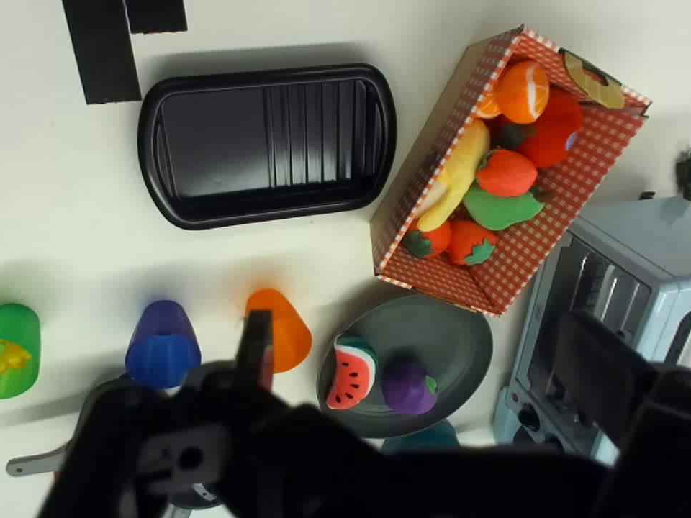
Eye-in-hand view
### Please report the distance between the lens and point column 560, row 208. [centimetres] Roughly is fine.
59 centimetres

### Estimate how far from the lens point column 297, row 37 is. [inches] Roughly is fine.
20 inches

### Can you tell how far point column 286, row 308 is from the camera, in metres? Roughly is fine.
0.60 metres

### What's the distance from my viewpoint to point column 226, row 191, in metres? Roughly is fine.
0.56 metres

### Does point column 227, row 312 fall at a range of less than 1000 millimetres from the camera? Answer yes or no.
yes

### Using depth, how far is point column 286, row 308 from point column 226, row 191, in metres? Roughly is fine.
0.15 metres

